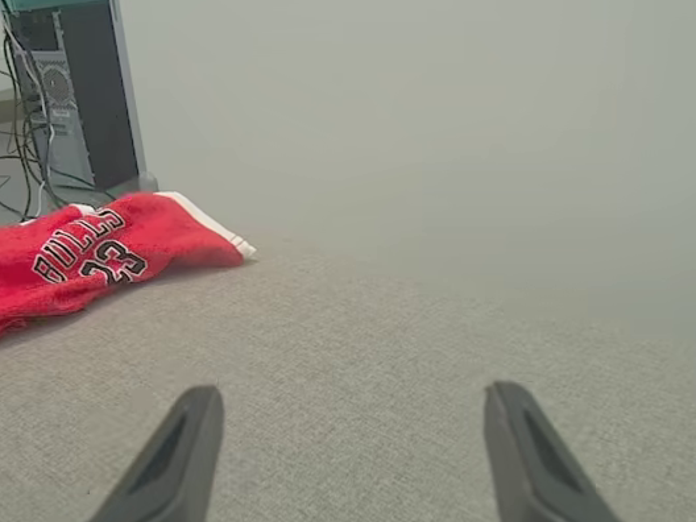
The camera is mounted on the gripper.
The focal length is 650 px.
<question>Tell me the distance from the viewpoint to the spot at (66, 112). Answer in mm. Format: JSON</question>
<answer>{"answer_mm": 1546}</answer>
<question>Taking depth into account, what's the distance between the spot at (25, 67) and the spot at (687, 480), in mm? Format: JSON</question>
<answer>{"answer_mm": 1564}</answer>
<question>Is the spot at (687, 480) nearer than 95 millimetres to the camera or not? Format: JSON</question>
<answer>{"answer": false}</answer>
<question>Work out how far the spot at (651, 86) is from the camera's viewpoint. Answer in mm. Format: JSON</question>
<answer>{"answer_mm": 603}</answer>
